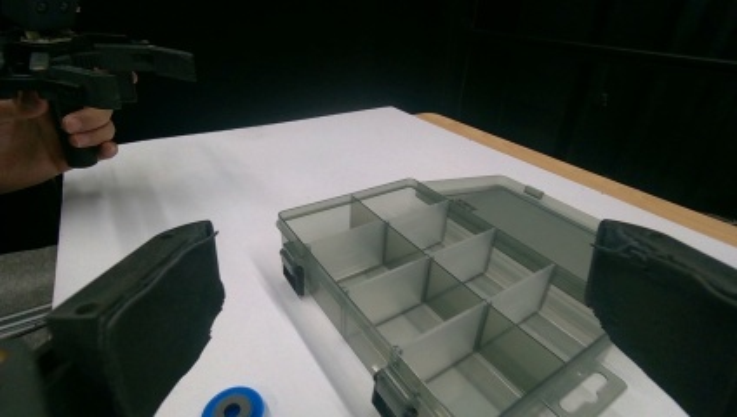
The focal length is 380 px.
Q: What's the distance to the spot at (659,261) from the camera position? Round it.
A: 7 centimetres from the camera.
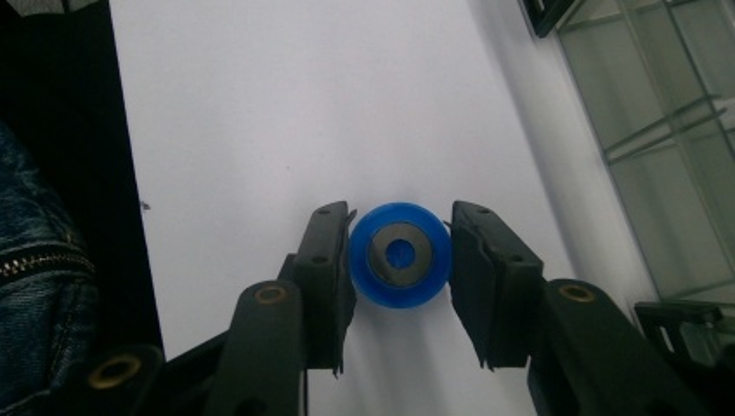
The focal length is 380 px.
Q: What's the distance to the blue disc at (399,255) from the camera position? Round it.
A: 9 centimetres from the camera.
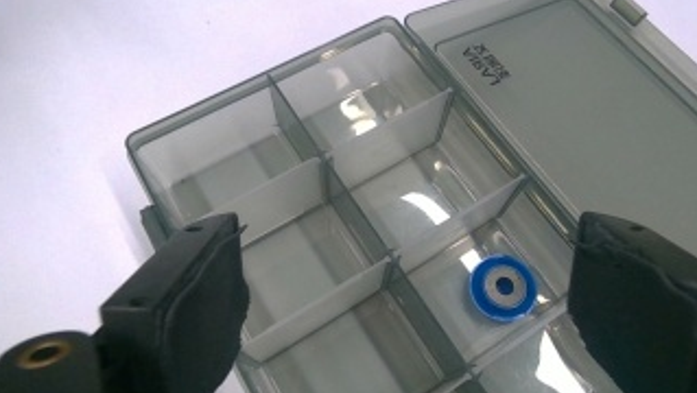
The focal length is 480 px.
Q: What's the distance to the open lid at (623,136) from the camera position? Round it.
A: 23 centimetres from the camera.
